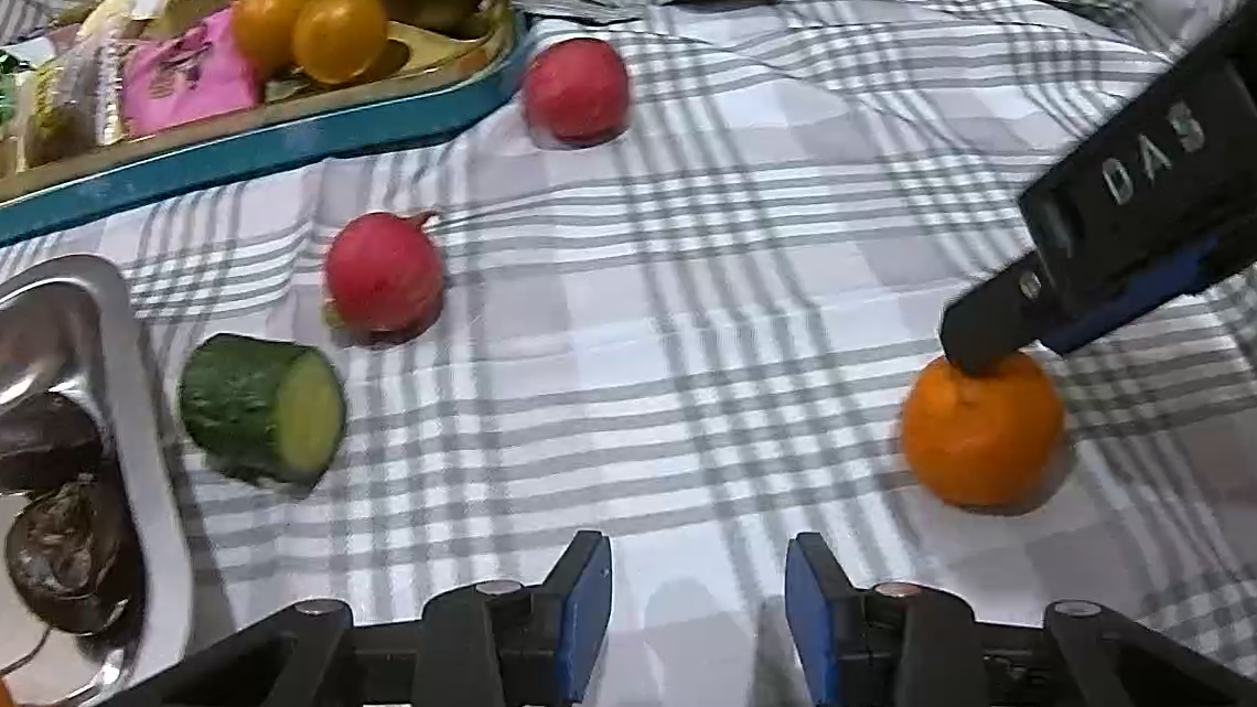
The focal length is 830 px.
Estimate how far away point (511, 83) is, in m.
0.309
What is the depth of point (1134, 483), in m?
0.208
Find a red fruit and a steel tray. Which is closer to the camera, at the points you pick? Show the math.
Red fruit: at (577, 85), depth ≈ 28.7 cm
Steel tray: at (13, 340), depth ≈ 20.4 cm
Compare the depths: 20.4 < 28.7
Answer: steel tray
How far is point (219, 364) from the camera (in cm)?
18.6
